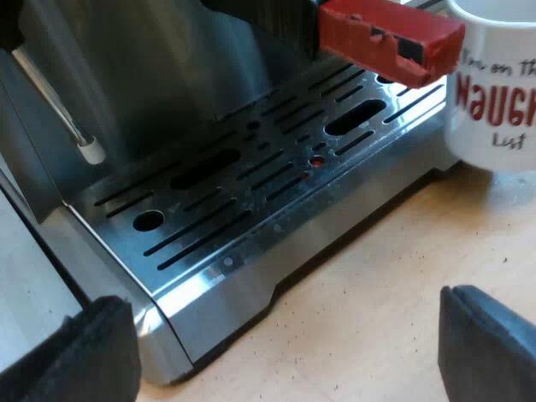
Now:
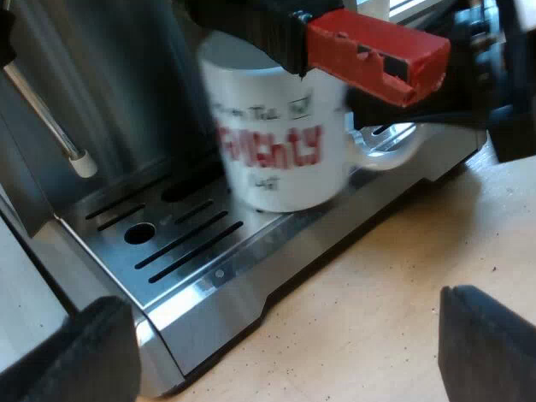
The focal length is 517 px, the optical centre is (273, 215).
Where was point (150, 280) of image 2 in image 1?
[158, 268]
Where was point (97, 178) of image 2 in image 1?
[106, 164]
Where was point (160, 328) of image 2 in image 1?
[168, 315]
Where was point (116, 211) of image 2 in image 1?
[125, 198]
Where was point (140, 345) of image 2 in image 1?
[148, 333]
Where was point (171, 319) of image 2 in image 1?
[179, 307]
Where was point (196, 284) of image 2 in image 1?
[204, 272]
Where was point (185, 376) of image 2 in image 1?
[193, 364]
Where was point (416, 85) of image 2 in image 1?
[431, 68]
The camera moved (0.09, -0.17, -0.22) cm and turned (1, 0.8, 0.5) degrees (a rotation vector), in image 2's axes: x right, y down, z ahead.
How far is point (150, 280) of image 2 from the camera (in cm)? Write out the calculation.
Same point in image 1: (158, 268)
Lens distortion: small
Corrected for the turn = (158, 268) rotated by (-1, -0.8, -0.5) degrees = (151, 278)
Disparity in y = 278 - 280 = -2 px, too small to triangulate
Estimated depth ≈ 29.3 cm
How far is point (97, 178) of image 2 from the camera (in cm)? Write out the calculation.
Same point in image 1: (106, 164)
Lens distortion: small
Corrected for the turn = (106, 164) rotated by (-1, -0.8, -0.5) degrees = (98, 174)
Disparity in y = 174 - 178 = -4 px, too small to triangulate
Estimated depth ≈ 34.9 cm
